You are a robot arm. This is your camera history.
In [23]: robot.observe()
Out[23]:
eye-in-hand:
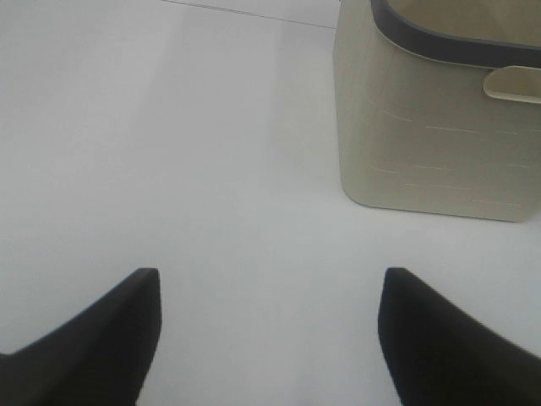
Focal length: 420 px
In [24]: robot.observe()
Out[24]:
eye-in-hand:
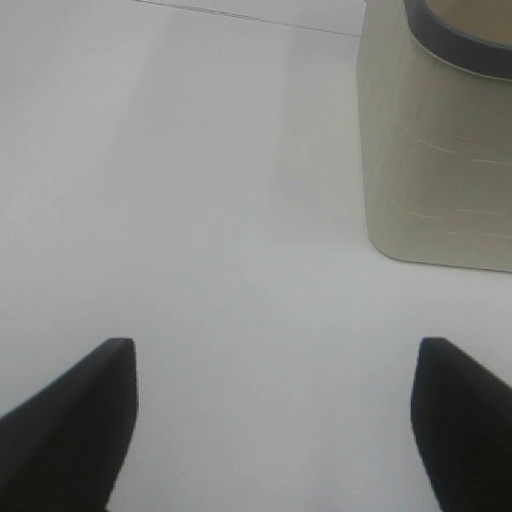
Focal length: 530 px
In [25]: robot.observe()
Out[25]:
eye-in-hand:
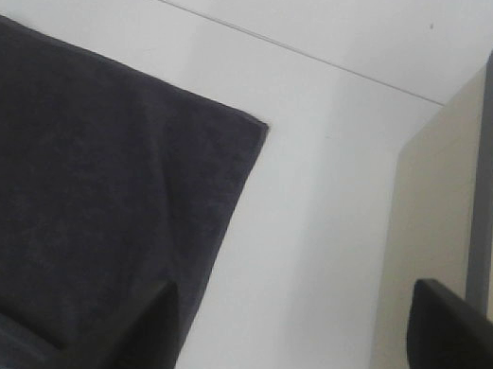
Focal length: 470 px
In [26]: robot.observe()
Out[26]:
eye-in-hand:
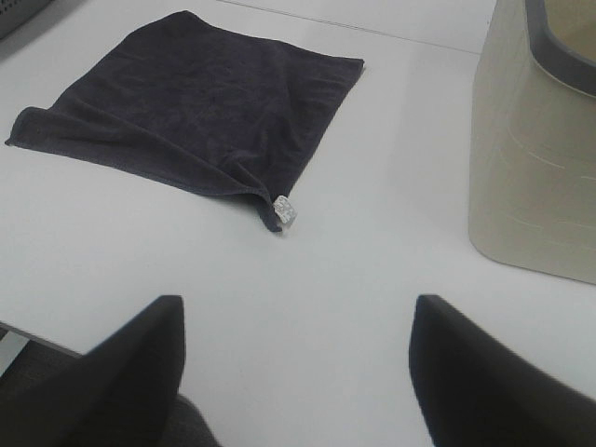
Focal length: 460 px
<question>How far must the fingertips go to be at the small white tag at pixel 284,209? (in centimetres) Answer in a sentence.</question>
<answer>The small white tag at pixel 284,209 is located 34.1 centimetres from the end effector's fingertips.</answer>
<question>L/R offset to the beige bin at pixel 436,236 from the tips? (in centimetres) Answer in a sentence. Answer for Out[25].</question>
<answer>The lateral move that lines the hand up with the beige bin at pixel 436,236 is 11.6 centimetres right.</answer>
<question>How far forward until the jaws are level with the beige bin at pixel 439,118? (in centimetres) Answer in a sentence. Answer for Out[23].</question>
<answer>Depth-wise, along the approach, the beige bin at pixel 439,118 lies in front of the fingers by 24.4 centimetres.</answer>
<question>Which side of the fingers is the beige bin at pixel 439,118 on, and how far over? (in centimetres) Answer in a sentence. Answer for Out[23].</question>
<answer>The sideways correction needed to align the end effector with the beige bin at pixel 439,118 is 14.4 centimetres right.</answer>
